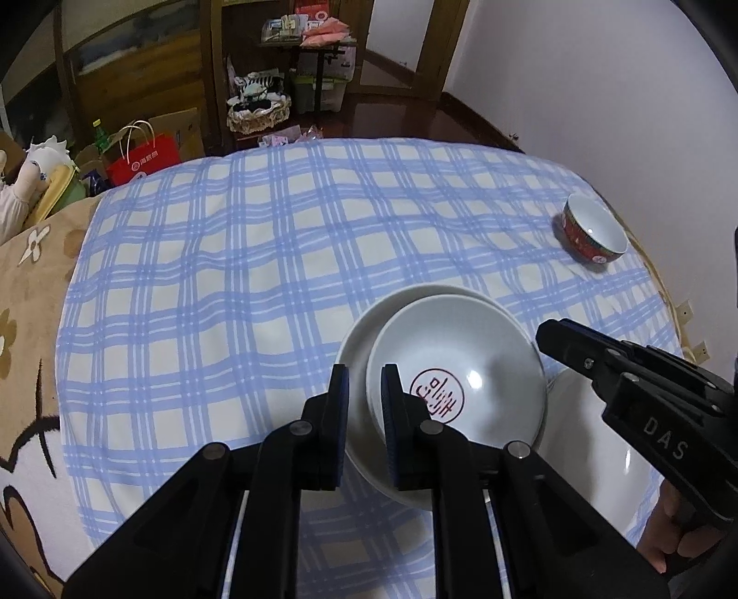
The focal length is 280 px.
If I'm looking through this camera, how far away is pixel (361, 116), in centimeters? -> 132.3 centimeters.
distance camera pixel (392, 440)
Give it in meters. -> 0.081 meters.
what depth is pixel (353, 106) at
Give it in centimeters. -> 139.9 centimeters.
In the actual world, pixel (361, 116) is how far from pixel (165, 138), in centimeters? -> 106.4 centimeters.
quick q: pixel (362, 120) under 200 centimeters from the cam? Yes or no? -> Yes.
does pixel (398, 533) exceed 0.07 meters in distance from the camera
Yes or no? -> Yes.
